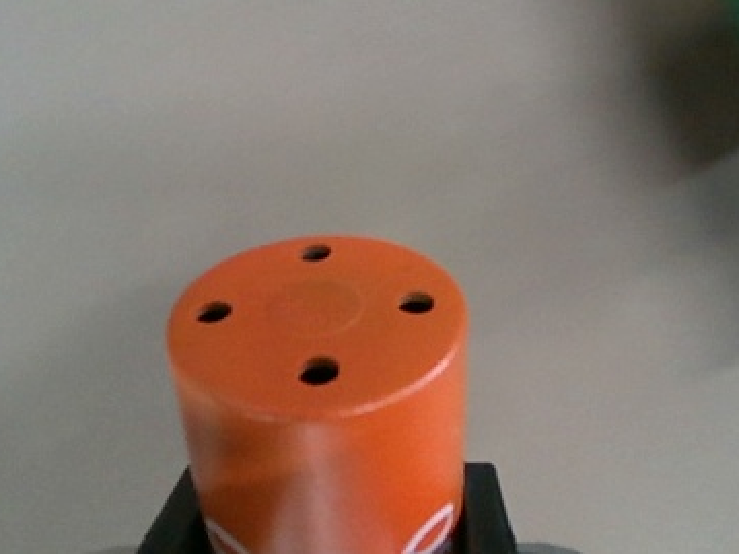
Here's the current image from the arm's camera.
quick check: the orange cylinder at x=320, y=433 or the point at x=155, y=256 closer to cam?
orange cylinder at x=320, y=433
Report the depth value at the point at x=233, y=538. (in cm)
12.6
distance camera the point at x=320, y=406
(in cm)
10.7
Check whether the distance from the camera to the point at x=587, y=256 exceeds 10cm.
yes
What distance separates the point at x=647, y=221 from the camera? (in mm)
252
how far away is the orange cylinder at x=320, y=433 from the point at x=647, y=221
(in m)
0.177
